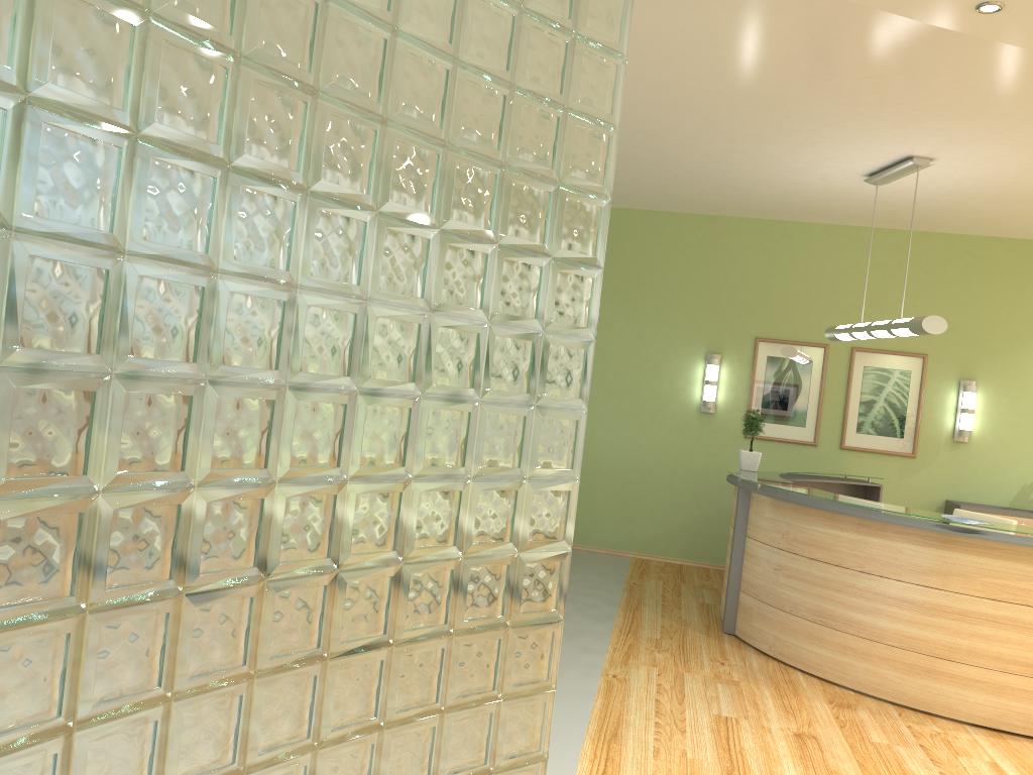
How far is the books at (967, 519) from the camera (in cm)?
524.4
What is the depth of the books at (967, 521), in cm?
513.9
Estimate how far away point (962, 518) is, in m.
5.256
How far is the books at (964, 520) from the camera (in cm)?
521.1
